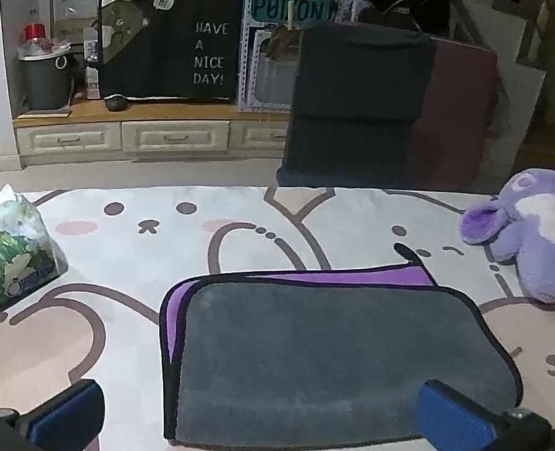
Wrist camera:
### the camera and the surface at (x=119, y=86) less than 0.9 meters apart? Reply YES or NO.
NO

### i need the depth for the surface at (x=140, y=141)
Roughly is fine.
Somewhere near 2.0 meters.

### Please tell me whether the surface at (x=399, y=150) or the surface at (x=14, y=51) is farther from the camera.
The surface at (x=14, y=51).

### At what distance from the camera does the surface at (x=356, y=281) appear? Roughly is fine.
Close to 0.5 meters.

### What is the distance between the camera and the surface at (x=232, y=81)? Roughly is fine.
Roughly 2.0 meters.

### Estimate depth: the surface at (x=191, y=86). Roughly is fine.
Maybe 2.0 meters.

